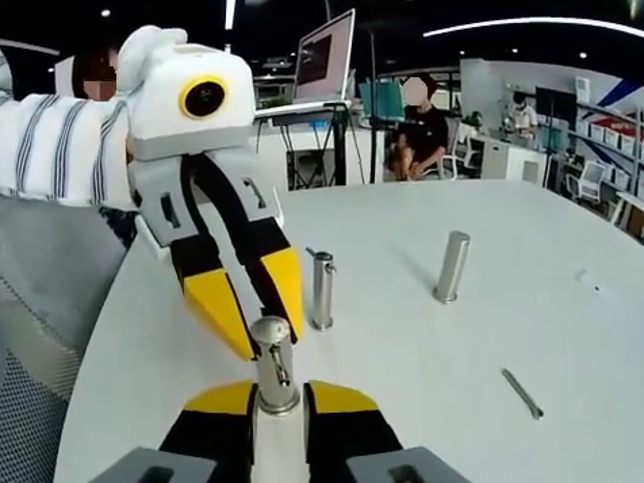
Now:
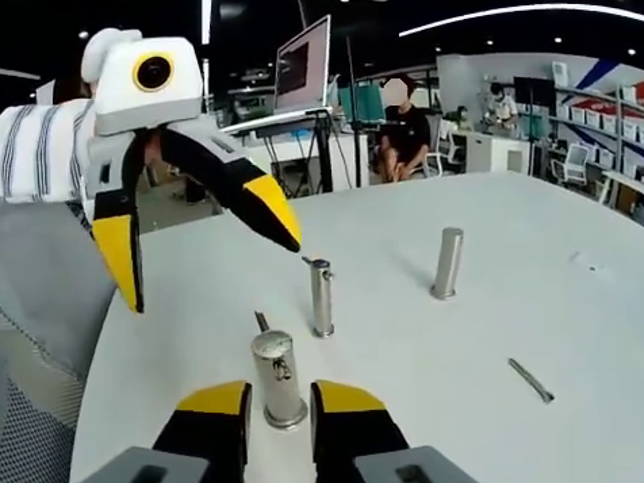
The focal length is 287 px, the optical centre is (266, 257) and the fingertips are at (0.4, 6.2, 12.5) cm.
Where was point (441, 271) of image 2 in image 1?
[445, 274]
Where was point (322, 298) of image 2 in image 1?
[323, 290]
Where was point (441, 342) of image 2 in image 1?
[438, 347]
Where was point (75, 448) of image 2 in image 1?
[66, 419]
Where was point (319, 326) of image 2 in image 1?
[318, 319]
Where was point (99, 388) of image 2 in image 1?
[95, 364]
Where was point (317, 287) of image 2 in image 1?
[319, 279]
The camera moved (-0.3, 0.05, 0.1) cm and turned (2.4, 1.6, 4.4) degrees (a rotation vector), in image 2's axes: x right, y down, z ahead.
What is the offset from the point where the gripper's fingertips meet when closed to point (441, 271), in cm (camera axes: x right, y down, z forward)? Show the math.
In image 1: (445, 274)
Lens distortion: too large to triangulate
Estimated depth ~ 22.1 cm
Right of the camera ~ 15.6 cm
Down from the camera ~ 1.2 cm
From the fingertips = (right, down, depth) - fingertips = (15.6, 1.2, 22.1) - (0.4, 6.2, 12.5) = (15.2, -5.0, 9.6) cm
Between the fingers? no
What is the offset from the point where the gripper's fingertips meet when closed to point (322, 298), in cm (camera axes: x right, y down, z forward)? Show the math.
In image 1: (323, 290)
Lens distortion: small
With the camera's turn undone = (323, 290) rotated by (-2.4, -1.6, -4.4) degrees = (318, 298)
Parallax in x = 318 - 322 = -4 px, too small to triangulate
Estimated depth ~ 19.9 cm
Right of the camera = (x - centre x) * depth / focal length = (322 - 266) * 19.9 / 287 = 3.9 cm
Down from the camera = (y - centre y) * depth / focal length = (298 - 257) * 19.9 / 287 = 2.8 cm
From the fingertips = (right, down, depth) - fingertips = (3.9, 2.8, 19.9) - (0.4, 6.2, 12.5) = (3.5, -3.4, 7.4) cm
Between the fingers? no
